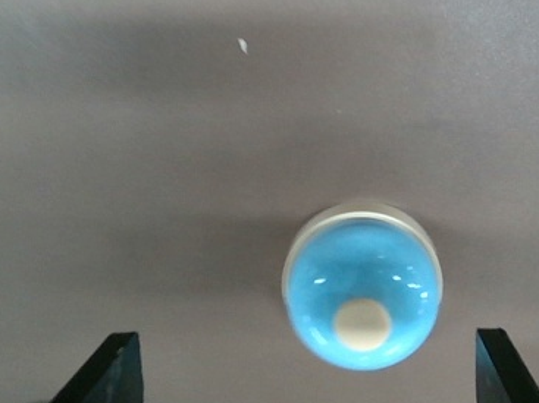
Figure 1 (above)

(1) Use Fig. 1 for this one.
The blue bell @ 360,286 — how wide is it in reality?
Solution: around 2 inches
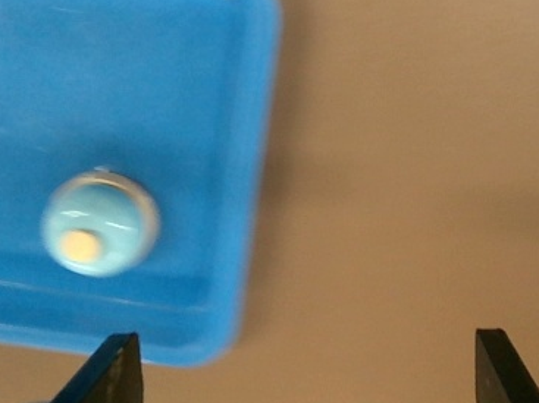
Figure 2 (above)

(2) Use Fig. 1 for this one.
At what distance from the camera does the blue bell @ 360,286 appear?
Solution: around 8 inches
